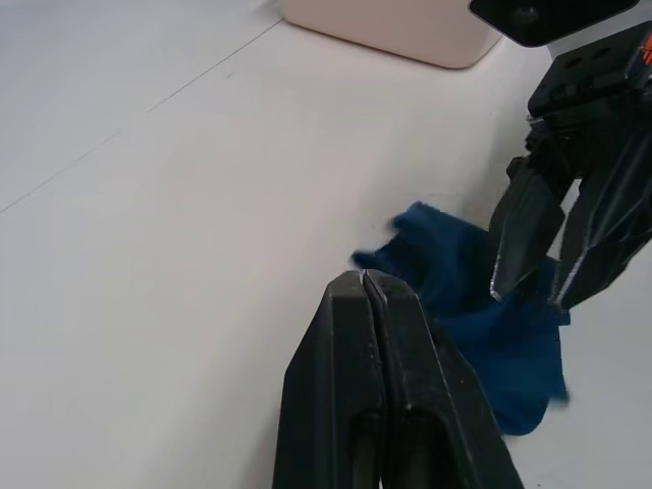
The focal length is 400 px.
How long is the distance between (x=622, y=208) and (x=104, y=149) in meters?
0.32

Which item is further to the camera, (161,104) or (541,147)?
(161,104)

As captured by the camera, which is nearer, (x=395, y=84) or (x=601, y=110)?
(x=601, y=110)

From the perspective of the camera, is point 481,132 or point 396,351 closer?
point 396,351

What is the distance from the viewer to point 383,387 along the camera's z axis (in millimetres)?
59

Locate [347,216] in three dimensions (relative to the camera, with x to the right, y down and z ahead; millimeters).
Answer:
(13, -16, 245)

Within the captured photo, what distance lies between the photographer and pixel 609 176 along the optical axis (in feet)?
0.41

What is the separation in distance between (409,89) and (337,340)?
1.096 ft

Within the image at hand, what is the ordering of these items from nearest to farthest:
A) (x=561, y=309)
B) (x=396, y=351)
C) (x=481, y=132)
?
(x=396, y=351), (x=561, y=309), (x=481, y=132)

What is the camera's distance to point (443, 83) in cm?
35.9

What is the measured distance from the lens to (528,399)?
155mm

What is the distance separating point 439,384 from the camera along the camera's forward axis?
6.0 centimetres

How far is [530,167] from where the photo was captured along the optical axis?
163 mm

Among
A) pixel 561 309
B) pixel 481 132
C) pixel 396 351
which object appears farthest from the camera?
pixel 481 132

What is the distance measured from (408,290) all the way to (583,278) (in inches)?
2.87

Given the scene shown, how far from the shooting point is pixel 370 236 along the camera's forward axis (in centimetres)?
23.3

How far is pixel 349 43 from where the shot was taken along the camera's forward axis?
0.41 metres

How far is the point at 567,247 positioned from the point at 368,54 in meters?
0.33

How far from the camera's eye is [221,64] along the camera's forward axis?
0.38 metres

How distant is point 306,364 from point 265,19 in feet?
1.54

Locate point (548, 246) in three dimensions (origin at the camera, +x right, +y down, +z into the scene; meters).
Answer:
(0.084, 0.002, 0.152)

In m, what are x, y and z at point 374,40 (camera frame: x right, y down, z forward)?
(0.043, -0.183, 0.364)

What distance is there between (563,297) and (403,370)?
3.22 inches
